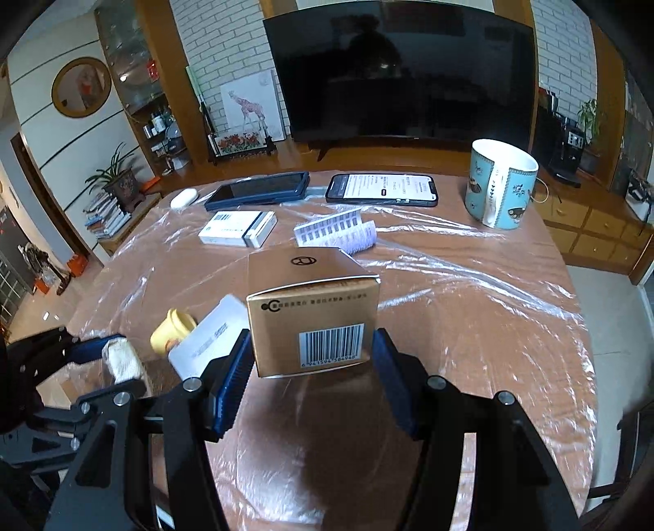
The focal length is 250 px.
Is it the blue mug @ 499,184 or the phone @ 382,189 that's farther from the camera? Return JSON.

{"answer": "phone"}

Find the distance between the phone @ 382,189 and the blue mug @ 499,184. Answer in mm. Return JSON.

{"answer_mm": 149}

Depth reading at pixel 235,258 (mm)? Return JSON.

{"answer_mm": 280}

